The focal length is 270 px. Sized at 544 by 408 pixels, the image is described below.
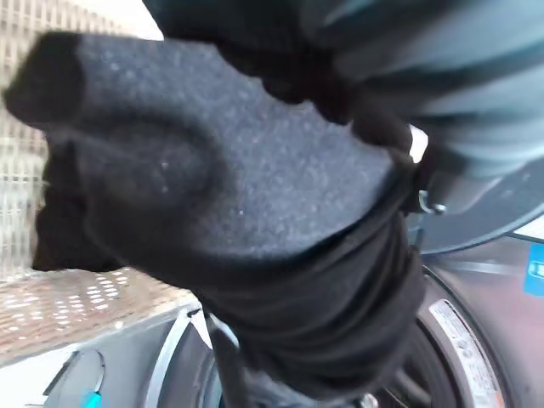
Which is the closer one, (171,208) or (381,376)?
(171,208)

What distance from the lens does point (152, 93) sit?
6.3 cm

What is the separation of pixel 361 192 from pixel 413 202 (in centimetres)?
2.0

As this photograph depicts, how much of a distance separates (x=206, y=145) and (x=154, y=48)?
0.077ft

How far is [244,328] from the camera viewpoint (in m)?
0.096

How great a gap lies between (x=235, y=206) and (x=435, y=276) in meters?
0.346

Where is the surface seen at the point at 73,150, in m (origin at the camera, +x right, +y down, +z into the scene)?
(-0.052, -0.017, 0.068)

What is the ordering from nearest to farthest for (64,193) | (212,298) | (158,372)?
1. (212,298)
2. (64,193)
3. (158,372)

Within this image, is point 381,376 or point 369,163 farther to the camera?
point 381,376

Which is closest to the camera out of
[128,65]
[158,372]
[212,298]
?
[128,65]

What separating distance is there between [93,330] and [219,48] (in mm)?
243

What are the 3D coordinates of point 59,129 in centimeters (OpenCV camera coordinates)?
(-5.4, -2.2, 6.6)

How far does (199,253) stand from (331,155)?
46mm

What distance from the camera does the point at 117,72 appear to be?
2.40 inches

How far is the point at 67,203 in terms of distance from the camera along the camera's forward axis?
21.4cm

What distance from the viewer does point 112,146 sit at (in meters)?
0.066

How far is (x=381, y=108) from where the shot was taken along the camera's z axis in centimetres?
6.7

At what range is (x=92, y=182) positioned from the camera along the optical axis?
0.069 meters

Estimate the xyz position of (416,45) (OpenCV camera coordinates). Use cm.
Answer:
(2.6, -3.3, 5.1)

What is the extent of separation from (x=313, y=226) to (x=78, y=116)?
65 millimetres

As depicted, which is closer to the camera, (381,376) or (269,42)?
(269,42)

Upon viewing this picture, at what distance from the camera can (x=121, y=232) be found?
0.241 ft

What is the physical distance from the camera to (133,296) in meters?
0.256
